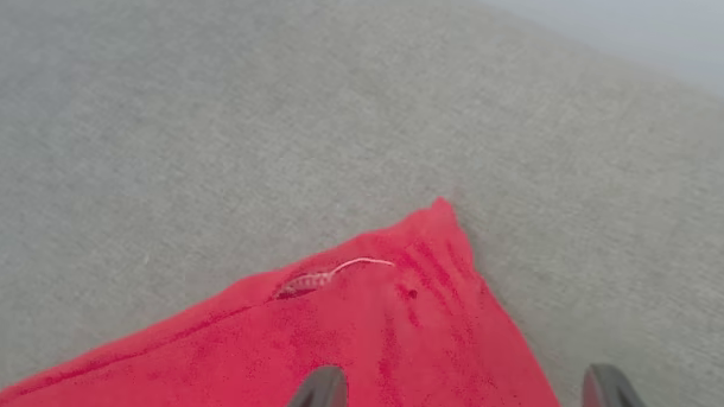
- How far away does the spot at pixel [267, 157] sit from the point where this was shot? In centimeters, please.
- Approx. 28.2 cm.
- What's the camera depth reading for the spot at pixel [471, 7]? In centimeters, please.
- Approx. 33.0 cm.
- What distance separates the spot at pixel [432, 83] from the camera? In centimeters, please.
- Approx. 29.7 cm.
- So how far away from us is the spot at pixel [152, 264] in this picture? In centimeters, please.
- Approx. 26.0 cm.
